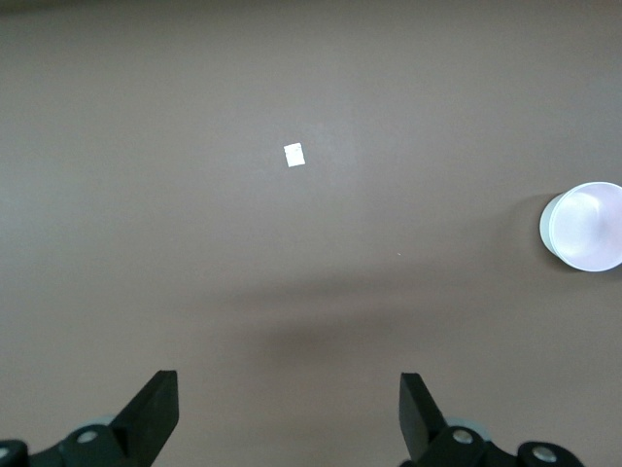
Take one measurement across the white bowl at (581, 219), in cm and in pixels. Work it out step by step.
Physical size ≈ 11.6 cm
Edges: (580, 185), (580, 269)
Apparent size = 269 - 185 = 84 px
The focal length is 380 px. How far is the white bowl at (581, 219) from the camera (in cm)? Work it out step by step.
Depth = focal length × physical size / apparent size = 380 × 11.6 / 84 = 52.5 cm
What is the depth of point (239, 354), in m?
0.568
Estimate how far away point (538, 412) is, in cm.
56.6
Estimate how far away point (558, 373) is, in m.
0.560
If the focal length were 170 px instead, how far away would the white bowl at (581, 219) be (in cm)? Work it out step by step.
Depth = focal length × physical size / apparent size = 170 × 11.6 / 84 = 23.5 cm
